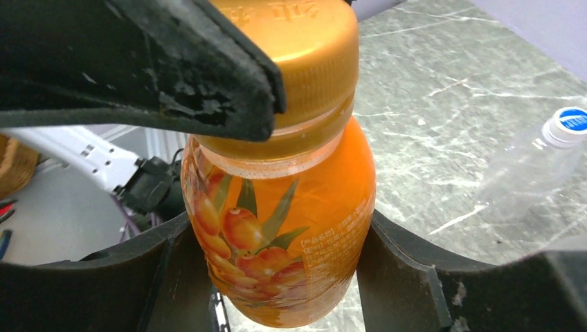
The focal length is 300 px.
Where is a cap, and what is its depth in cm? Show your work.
Position in the image: (565, 127)
Opposite edges: (564, 108), (564, 147)
Span in the image = 147 − 108 = 39 px
Real span ≈ 3.6 cm
Depth = focal length × real span / span in the image = 300 × 3.6 / 39 = 27.7 cm
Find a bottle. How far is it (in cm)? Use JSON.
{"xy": [280, 193], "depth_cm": 7.4}
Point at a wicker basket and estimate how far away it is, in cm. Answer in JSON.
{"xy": [19, 157], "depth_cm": 69.1}
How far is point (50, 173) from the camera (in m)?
0.705
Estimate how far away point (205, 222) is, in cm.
8.2
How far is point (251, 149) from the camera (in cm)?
6.3
